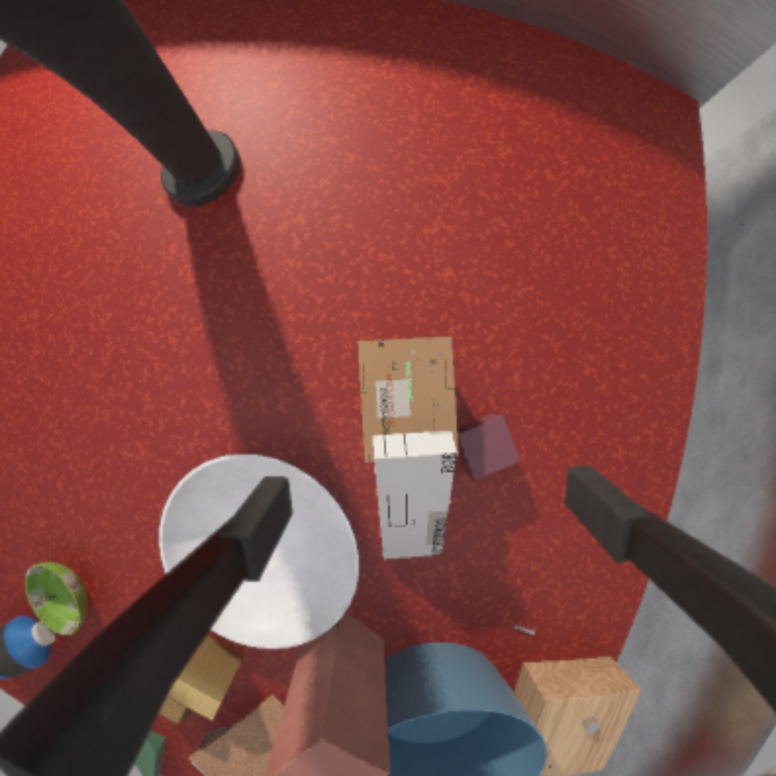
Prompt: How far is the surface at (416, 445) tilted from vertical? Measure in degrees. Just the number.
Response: 45

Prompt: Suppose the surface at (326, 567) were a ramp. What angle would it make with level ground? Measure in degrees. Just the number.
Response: 31

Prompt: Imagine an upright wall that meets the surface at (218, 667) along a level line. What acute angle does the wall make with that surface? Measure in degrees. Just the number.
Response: 0

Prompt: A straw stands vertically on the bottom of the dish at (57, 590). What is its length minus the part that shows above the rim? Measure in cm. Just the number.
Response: 3.7

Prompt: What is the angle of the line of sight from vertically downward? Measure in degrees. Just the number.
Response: 2

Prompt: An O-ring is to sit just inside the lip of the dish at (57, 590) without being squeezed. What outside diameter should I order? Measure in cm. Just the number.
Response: 8.6

